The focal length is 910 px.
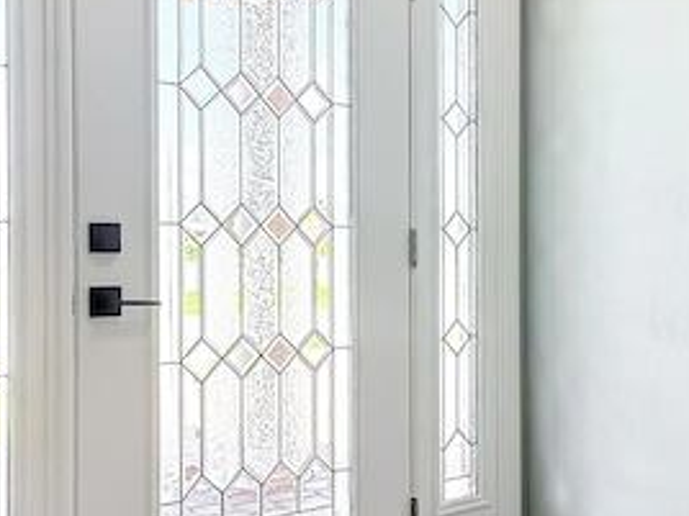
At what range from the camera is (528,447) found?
2.73m

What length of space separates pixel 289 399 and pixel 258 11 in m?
0.94

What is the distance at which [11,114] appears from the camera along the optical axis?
1.83 meters

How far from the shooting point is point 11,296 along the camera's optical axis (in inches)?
72.1

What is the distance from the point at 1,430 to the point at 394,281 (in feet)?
3.41

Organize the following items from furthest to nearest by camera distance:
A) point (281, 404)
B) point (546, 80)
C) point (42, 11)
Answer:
point (546, 80) → point (281, 404) → point (42, 11)

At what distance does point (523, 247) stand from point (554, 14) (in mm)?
692

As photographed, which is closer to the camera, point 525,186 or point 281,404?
point 281,404

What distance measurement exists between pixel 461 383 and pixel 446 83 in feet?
2.83

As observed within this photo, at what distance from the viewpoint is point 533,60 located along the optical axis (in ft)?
8.78

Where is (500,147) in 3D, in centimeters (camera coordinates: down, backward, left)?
(-32, -264, -46)

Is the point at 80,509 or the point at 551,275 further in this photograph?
the point at 551,275

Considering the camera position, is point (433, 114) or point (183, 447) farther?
point (433, 114)

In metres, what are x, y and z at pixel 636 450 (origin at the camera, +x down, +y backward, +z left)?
(0.52, -2.40, -0.78)

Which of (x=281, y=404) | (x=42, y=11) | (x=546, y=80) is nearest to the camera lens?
(x=42, y=11)

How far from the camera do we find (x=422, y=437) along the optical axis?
249 centimetres

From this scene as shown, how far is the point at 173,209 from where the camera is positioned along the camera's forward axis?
2043 millimetres

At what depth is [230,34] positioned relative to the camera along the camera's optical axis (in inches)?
83.4

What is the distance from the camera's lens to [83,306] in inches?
75.7

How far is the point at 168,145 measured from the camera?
203 centimetres

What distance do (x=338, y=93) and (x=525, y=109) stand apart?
69 cm

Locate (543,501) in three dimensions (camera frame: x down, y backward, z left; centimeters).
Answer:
(73, -268, -60)

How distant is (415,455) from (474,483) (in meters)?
0.27
